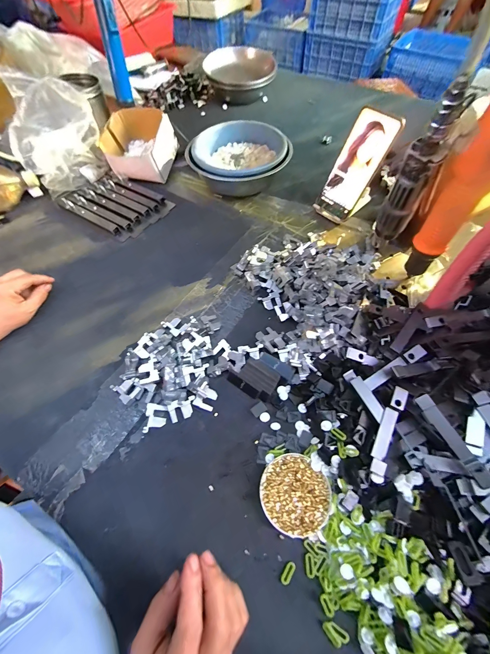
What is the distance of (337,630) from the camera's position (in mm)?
239

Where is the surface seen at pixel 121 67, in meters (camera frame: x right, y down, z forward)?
(-0.303, -0.638, 0.639)

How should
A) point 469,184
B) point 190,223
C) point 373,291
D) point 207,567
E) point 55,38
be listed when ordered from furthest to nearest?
point 55,38 → point 190,223 → point 373,291 → point 469,184 → point 207,567

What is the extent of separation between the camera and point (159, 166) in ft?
1.88

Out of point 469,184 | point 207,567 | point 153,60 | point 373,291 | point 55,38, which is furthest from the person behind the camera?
point 153,60

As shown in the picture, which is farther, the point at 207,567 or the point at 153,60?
the point at 153,60

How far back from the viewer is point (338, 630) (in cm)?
23.9

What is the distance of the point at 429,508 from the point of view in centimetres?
27.5

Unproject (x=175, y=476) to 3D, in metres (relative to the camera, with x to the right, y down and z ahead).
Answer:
(-0.083, 0.178, 0.309)

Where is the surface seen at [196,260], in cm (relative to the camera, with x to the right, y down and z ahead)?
(-9.0, -12.4, 48.4)

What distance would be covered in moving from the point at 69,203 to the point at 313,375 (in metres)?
0.60

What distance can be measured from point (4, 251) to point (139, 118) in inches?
16.61

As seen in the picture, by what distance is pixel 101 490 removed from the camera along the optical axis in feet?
0.99

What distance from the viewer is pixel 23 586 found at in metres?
0.20

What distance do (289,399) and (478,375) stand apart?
21.8 centimetres

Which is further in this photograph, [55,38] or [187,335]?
[55,38]

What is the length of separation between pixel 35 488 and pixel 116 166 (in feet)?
2.03

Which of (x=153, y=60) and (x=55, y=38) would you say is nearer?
(x=55, y=38)

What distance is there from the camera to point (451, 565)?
23.9cm

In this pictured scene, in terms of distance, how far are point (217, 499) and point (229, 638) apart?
0.11m

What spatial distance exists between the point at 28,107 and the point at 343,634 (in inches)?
35.36

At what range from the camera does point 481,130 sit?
246 millimetres

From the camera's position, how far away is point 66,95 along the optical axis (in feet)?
1.54
